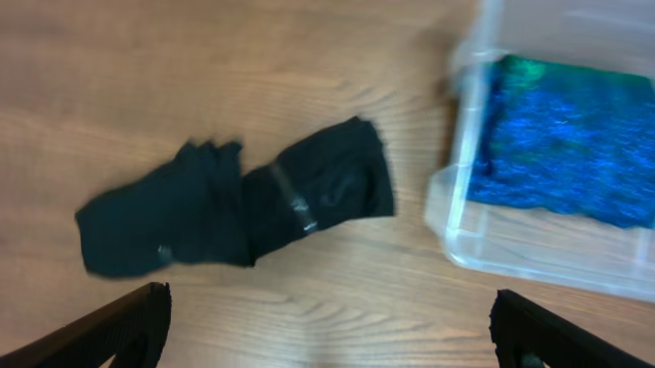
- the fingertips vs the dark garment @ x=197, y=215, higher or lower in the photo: lower
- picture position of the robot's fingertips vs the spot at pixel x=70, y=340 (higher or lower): higher
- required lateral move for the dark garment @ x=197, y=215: left
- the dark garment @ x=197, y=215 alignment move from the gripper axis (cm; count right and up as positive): [-15.4, -12.9]
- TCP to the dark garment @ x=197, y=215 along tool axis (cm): 26.1
